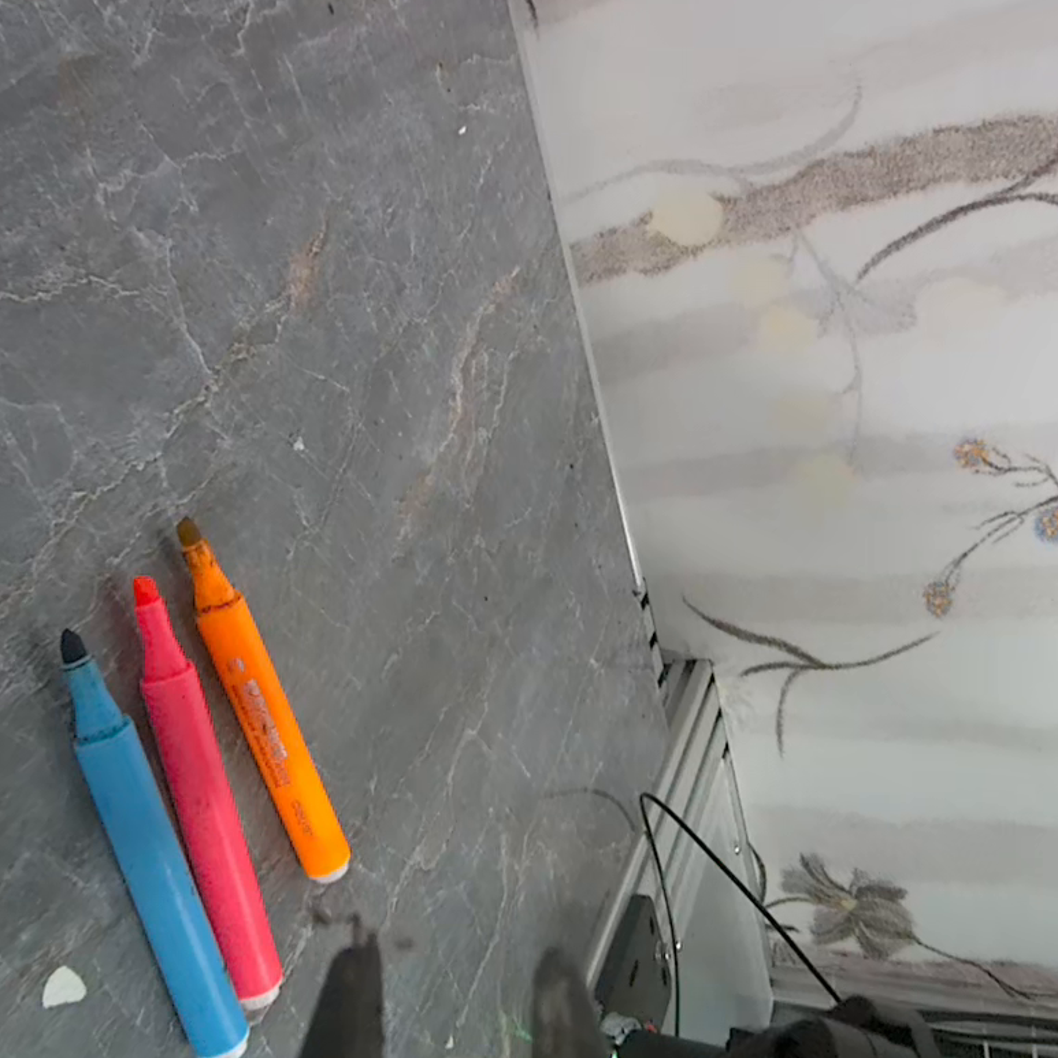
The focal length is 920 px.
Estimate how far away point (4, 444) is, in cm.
22.2
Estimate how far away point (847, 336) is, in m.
0.582
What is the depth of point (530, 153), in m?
0.514
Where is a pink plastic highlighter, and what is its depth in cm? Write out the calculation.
Pixel: (178, 711)
Endpoints: (140, 578), (261, 1008)
Size in pixels = sqrt((261 - 140)^2 + (1008 - 578)^2) = 447 px
Physical size ≈ 11.8 cm
Depth = focal length * physical size / size in pixels = 920 * 11.8 / 447 = 24.3 cm
